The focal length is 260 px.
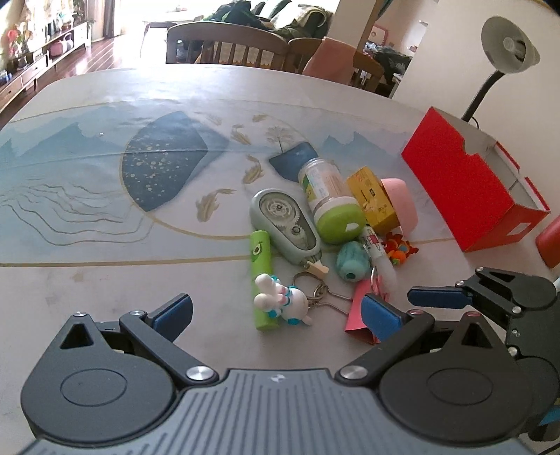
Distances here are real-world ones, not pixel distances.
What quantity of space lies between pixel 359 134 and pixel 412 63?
0.972 meters

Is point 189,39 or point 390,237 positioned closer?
point 390,237

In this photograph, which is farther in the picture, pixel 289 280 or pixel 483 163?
pixel 483 163

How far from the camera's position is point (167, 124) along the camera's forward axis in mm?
305

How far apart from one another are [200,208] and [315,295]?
130mm

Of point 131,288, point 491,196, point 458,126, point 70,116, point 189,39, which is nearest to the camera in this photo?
point 131,288

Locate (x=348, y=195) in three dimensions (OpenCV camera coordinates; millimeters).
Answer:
(65, -35, 234)

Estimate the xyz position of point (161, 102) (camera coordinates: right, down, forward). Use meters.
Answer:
(-0.178, -0.200, 0.338)

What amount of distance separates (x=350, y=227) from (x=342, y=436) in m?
0.195

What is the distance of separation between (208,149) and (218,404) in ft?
0.935

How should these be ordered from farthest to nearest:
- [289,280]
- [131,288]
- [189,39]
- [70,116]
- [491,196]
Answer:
[189,39] > [70,116] > [491,196] > [289,280] > [131,288]

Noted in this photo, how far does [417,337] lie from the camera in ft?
0.244

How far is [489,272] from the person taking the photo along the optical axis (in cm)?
16.6

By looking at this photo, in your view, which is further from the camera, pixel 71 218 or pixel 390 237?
pixel 390 237

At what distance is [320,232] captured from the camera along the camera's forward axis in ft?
0.752

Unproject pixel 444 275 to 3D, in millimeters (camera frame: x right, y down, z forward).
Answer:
(199, 50, 264)

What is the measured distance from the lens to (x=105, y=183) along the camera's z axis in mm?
226

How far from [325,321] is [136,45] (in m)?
4.167

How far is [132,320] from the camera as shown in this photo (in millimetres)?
86

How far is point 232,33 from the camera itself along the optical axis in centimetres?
73.8

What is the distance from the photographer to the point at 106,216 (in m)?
0.205

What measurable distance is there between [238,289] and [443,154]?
33.8 cm

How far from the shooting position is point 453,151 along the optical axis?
29.9cm
